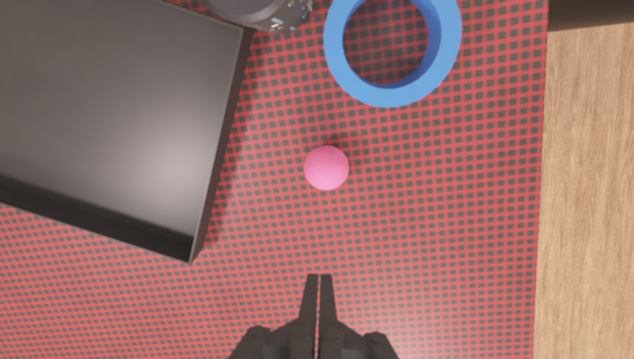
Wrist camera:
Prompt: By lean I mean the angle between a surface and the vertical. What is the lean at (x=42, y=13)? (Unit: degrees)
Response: 90

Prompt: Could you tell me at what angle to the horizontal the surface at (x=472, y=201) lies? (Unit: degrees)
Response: 0

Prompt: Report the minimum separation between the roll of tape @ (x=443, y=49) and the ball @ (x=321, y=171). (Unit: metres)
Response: 0.051

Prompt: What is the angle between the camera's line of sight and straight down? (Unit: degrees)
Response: 20

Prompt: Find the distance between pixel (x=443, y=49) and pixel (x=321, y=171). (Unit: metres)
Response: 0.140

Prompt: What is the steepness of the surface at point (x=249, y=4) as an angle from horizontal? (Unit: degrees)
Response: 0

